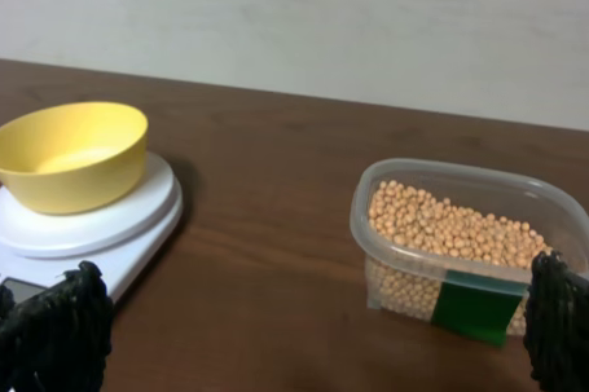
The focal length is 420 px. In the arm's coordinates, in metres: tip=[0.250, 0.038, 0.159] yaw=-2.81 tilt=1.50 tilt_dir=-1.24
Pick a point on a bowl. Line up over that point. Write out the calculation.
Bowl: pixel (62, 154)
Going straight down, the gripper lands: below the image
Error right in the image ≈ -0.221 m
Error up in the image ≈ 0.260 m
Image right, in the arm's axes = (cos(yaw), sin(yaw)) = (cos(-2.81), sin(-2.81)) = (-0.946, -0.326)
Image up, in the arm's axes = (-sin(yaw), cos(yaw)) = (0.326, -0.946)
Move = error right × image right + error up × image up = -0.221 × (-0.946, -0.326) + 0.260 × (0.326, -0.946) = (0.294, -0.174) m
New position = tip + move = (0.250, 0.038) + (0.294, -0.174) = (0.544, -0.136) m
Length of the move = √(0.294² + (-0.174)²) = 0.342 m
Lined up before moving (within 0.02 m)? 0.342 ≥ 0.02, so no
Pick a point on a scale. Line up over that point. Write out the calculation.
Scale: pixel (13, 247)
Going straight down, the gripper lands: below the image
Error right in the image ≈ -0.213 m
Error up in the image ≈ 0.165 m
Image right, in the arm's axes = (cos(yaw), sin(yaw)) = (cos(-2.81), sin(-2.81)) = (-0.946, -0.326)
Image up, in the arm's axes = (-sin(yaw), cos(yaw)) = (0.326, -0.946)
Move = error right × image right + error up × image up = -0.213 × (-0.946, -0.326) + 0.165 × (0.326, -0.946) = (0.255, -0.087) m
New position = tip + move = (0.250, 0.038) + (0.255, -0.087) = (0.505, -0.049) m
Length of the move = √(0.255² + (-0.087)²) = 0.269 m
Lined up before moving (within 0.02 m)? 0.269 ≥ 0.02, so no
